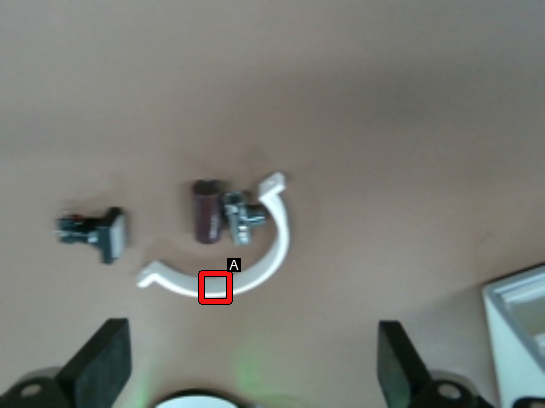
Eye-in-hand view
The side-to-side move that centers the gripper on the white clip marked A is 6.6 cm left.
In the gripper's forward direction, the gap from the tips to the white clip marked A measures 31.1 cm.
